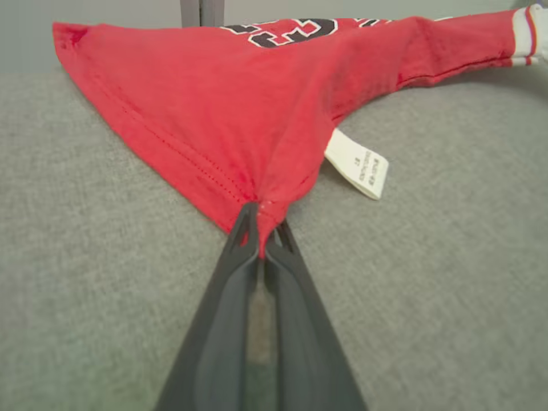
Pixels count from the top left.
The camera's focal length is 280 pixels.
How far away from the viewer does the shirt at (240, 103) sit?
Approx. 0.137 m.
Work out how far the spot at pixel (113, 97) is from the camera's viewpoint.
Approx. 0.135 m.
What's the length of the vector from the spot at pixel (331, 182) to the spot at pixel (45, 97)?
Approx. 0.158 m.
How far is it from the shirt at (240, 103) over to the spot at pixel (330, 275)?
Approx. 0.092 m.
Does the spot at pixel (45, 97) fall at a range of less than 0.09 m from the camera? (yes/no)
No.
